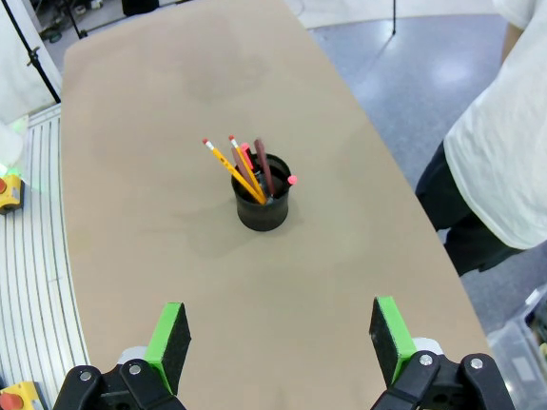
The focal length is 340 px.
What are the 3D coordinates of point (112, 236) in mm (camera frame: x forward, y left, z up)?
(535, 269, -52)

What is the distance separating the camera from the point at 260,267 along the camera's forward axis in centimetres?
51.7

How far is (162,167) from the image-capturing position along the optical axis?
0.592 metres

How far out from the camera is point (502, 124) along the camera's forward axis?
1.705ft

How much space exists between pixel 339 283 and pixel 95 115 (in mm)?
584

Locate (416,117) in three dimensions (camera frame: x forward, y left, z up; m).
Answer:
(1.846, -0.826, 0.510)

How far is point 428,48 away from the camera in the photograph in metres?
2.144

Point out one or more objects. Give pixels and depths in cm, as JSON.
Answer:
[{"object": "pens", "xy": [247, 170], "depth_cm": 47.2}]

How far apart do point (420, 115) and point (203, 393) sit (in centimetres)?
189.1

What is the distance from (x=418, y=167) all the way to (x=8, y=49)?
7.674 ft

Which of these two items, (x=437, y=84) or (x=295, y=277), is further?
(x=437, y=84)

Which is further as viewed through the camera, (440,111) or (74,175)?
(440,111)

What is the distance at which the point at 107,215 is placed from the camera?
0.552 metres

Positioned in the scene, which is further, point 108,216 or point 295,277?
point 108,216

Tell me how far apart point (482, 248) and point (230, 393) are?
66.9 cm

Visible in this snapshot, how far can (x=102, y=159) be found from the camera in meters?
0.602

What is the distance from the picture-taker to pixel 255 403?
1.406ft

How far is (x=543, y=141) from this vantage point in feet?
1.460
